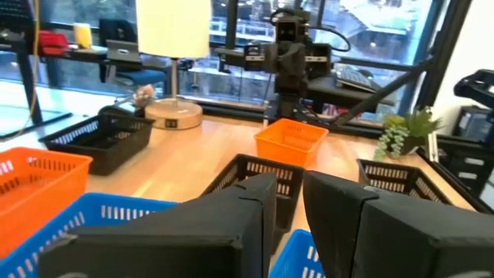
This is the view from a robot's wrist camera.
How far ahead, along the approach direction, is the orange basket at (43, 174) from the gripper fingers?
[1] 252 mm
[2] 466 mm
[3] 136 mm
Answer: [1]
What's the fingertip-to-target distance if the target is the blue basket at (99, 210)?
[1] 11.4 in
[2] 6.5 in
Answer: [1]
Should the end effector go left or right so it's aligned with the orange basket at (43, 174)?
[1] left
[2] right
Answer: [1]
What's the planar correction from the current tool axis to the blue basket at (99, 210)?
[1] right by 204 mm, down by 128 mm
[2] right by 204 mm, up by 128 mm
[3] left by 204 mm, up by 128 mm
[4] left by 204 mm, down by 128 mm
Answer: [4]
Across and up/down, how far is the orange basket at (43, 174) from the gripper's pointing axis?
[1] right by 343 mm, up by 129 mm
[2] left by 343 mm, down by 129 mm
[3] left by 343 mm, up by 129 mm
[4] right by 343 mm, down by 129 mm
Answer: [2]
